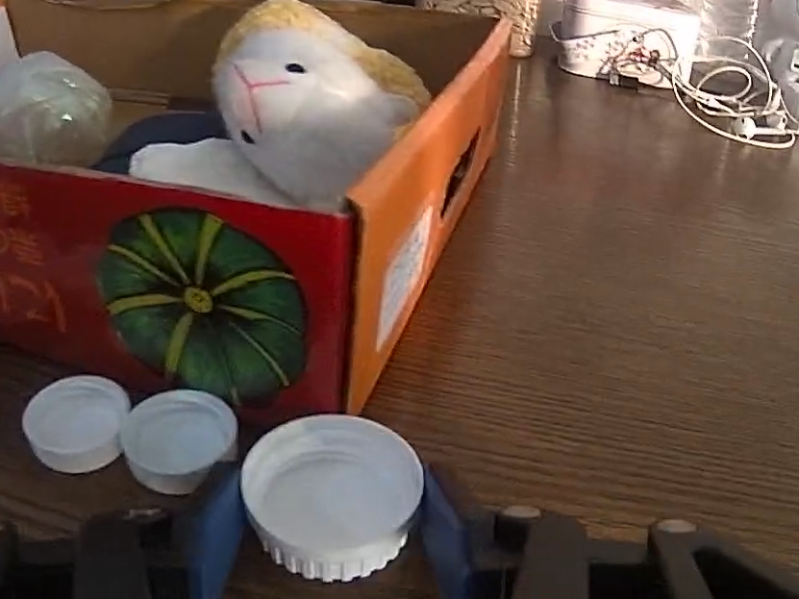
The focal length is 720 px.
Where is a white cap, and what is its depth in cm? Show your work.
Position in the image: (333, 487)
Edges: (247, 459), (408, 529)
Size in the image = √((408 - 247)² + (529 - 459)²) = 176 px
True size ≈ 3.5 cm
Depth = focal length · true size / size in the image = 720 · 3.5 / 176 = 14.3 cm
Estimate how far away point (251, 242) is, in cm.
15.3
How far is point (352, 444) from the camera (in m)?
0.150
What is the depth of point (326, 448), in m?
0.150
